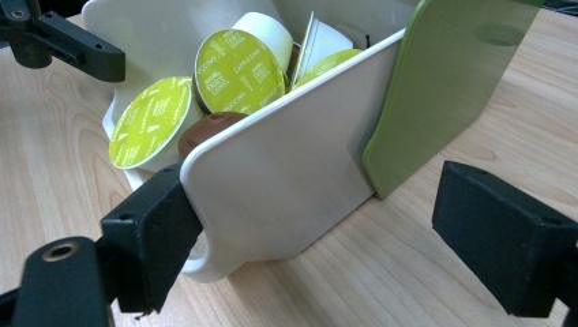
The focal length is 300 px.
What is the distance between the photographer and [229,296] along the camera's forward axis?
0.526 feet

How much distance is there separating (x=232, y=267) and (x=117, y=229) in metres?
0.065

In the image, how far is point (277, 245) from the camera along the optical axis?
0.463 feet

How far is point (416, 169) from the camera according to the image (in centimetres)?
19.8

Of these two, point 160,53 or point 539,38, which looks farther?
point 539,38

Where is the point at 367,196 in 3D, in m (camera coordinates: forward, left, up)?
(0.180, -0.048, -0.021)

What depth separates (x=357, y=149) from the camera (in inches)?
5.21

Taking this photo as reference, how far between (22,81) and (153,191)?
0.377 m

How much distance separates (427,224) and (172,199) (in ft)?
0.517

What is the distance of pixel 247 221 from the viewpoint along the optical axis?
97mm

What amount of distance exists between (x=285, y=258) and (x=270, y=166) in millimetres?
95

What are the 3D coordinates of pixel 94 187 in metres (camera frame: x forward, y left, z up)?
(0.218, 0.143, -0.018)

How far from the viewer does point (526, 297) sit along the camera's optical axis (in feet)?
0.214

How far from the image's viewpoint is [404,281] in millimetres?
158

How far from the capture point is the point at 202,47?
15.6 centimetres

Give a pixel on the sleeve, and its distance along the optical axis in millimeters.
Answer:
(443,82), 139 millimeters

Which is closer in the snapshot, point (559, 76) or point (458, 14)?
point (458, 14)

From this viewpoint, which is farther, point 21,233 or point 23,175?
point 23,175
